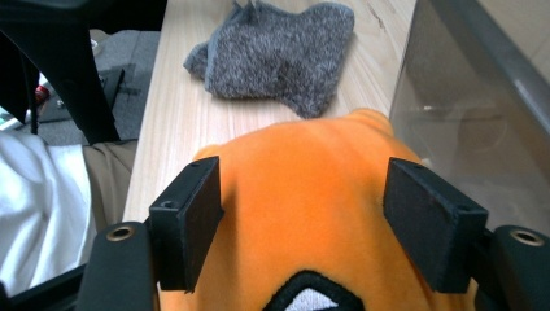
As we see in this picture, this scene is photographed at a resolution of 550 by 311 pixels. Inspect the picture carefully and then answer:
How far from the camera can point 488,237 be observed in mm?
65

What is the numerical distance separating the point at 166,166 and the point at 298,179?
0.156 m

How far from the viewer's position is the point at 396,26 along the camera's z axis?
0.327 meters

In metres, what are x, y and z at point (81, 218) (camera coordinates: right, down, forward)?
(-0.197, 0.064, 0.284)

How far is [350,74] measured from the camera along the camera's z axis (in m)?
0.282

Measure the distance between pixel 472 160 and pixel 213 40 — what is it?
0.766 feet

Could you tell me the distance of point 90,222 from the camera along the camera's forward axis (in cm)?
28.8

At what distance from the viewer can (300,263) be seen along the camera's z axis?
8.7 centimetres

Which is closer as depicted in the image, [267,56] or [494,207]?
[494,207]

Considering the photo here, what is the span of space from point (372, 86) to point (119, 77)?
1405 mm

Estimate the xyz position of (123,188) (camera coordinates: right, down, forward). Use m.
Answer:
(-0.172, 0.038, 0.319)

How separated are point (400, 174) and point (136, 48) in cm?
172.8

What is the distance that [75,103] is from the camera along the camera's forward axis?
1.462 feet

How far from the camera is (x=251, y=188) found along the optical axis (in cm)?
11.0

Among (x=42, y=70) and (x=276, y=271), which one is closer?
(x=276, y=271)

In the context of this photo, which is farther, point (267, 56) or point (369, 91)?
point (369, 91)

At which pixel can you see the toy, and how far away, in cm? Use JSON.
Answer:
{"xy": [305, 175], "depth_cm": 11.0}

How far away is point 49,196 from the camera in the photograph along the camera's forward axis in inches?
10.77
